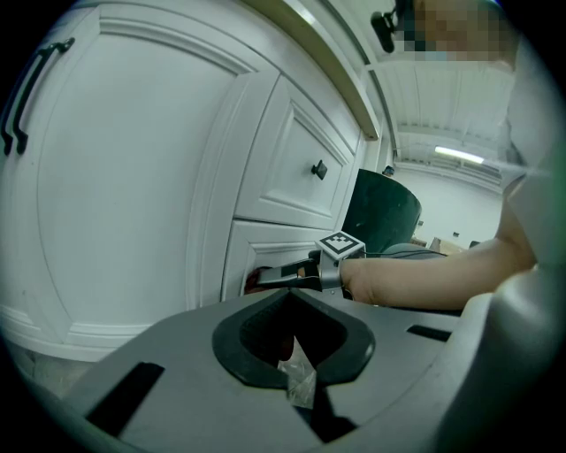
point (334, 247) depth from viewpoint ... 0.216 m
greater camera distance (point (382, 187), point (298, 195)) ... Point (382, 187)
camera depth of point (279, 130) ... 0.164 m
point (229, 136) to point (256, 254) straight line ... 0.164 m
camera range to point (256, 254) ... 0.204 m
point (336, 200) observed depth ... 0.327 m
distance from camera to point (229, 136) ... 0.125 m
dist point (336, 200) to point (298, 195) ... 0.144 m
